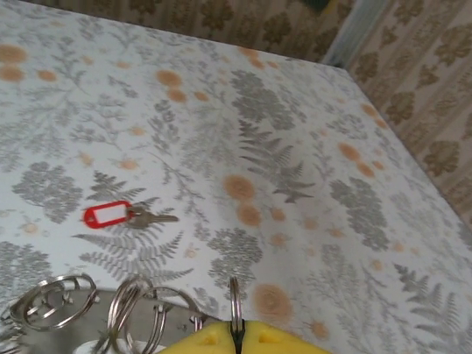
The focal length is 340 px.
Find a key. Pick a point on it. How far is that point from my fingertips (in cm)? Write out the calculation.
Where the fingertips would meet: pixel (237, 340), depth ≈ 9.3 cm
Key: pixel (139, 218), depth ≈ 33.8 cm
Forward = object depth − fingertip depth = 33.8 − 9.3 = 24.5 cm
Right of the fingertips ≈ -9.3 cm
Down from the fingertips ≈ -2.7 cm
Straight-line distance = √(forward² + right² + down²) = √(24.5² + (-9.3)² + (-2.7)²) = 26.3 cm
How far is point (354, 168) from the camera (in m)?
0.531
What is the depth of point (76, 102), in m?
0.409
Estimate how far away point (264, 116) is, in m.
0.532
